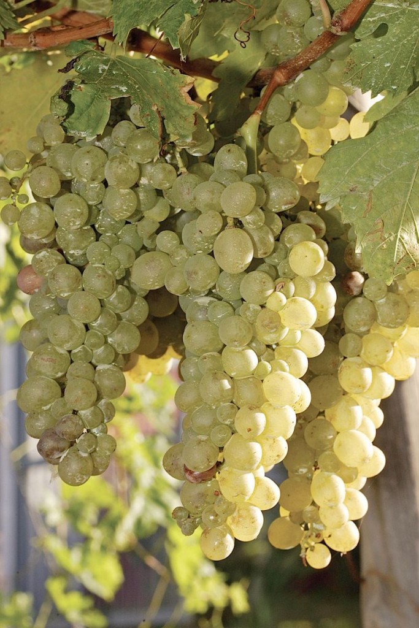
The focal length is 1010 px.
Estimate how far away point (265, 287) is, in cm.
39.5
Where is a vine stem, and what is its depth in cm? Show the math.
Pixel: (251, 141)
Endpoints: (251, 114), (251, 174)
Apparent size = 174 - 114 = 60 px
Physical size ~ 2.5 cm
Depth = focal length * physical size / apparent size = 1010 * 2.5 / 60 = 42.1 cm
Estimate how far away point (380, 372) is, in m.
0.457
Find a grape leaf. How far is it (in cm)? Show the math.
Pixel: (119, 84)
Endpoints: (56, 93), (196, 105)
Apparent size = sqrt((196 - 56)**2 + (105 - 93)**2) = 141 px
Physical size ~ 5.6 cm
Depth = focal length * physical size / apparent size = 1010 * 5.6 / 141 = 40.1 cm
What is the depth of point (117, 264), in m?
0.423
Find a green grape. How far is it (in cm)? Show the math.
Pixel: (233, 251)
Endpoints: (232, 228), (235, 273)
Apparent size = sqrt((235 - 232)**2 + (273 - 228)**2) = 45 px
Physical size ~ 1.8 cm
Depth = focal length * physical size / apparent size = 1010 * 1.8 / 45 = 40.4 cm
